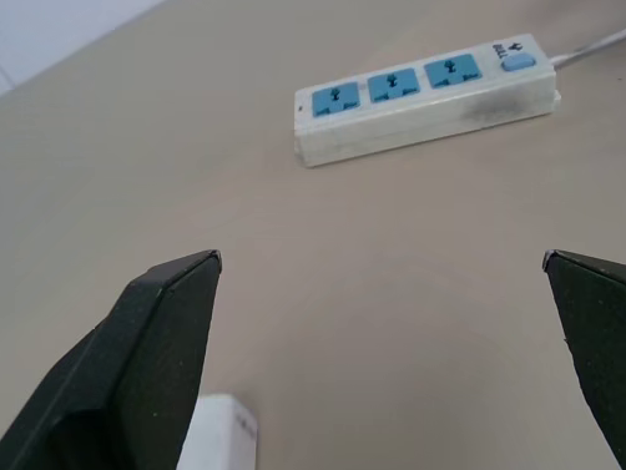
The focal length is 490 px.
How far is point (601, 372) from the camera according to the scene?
0.081 metres

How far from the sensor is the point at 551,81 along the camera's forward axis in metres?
0.302

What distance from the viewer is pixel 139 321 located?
0.068 m

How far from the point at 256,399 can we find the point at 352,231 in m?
0.113

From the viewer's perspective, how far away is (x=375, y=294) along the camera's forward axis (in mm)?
263

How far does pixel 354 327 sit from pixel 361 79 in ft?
0.615

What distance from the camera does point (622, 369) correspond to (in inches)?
2.94

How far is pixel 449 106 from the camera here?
0.317m

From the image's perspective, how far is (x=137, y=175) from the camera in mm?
405

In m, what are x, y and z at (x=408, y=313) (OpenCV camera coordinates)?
(0.048, 0.040, 0.249)

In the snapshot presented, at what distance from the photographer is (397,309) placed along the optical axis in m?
0.252

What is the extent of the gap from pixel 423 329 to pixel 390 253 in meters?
0.055

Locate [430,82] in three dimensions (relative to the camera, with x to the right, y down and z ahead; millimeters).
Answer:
(78, -101, 324)

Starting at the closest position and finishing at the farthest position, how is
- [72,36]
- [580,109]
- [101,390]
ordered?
1. [101,390]
2. [580,109]
3. [72,36]

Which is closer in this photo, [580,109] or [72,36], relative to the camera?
[580,109]

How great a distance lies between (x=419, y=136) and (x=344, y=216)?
0.259 ft

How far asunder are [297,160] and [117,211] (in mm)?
142

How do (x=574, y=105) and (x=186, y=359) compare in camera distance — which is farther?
(x=574, y=105)

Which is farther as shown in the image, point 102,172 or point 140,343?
point 102,172

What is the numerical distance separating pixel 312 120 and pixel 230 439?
8.35 inches

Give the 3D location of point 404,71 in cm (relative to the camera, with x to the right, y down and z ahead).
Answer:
(6.4, -11.5, 34.2)

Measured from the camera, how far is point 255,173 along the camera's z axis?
1.197ft

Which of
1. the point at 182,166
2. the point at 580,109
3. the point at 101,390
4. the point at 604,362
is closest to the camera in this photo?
the point at 101,390
